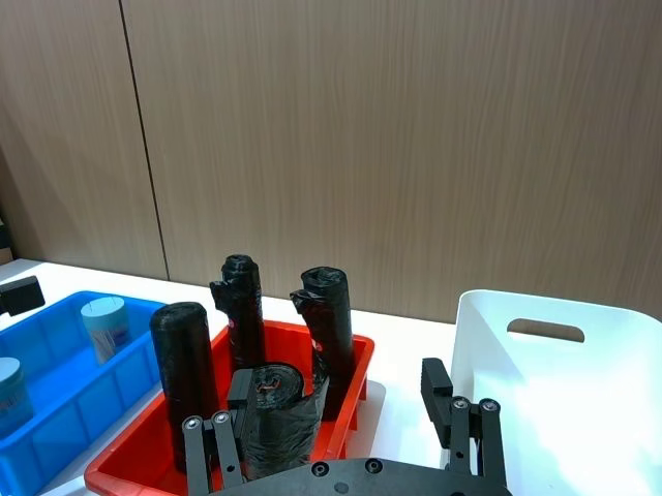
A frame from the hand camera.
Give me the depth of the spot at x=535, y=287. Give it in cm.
Looks like 56.2cm.

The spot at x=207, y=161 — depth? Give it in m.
0.646m or so.

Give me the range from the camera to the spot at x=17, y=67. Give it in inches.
Maybe 26.7in.

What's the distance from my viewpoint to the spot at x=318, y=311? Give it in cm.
The spot at x=318, y=311 sits about 39.1cm away.

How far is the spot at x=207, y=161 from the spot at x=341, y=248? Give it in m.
About 0.254m, straight-line.

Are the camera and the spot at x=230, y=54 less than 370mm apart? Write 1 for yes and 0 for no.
0

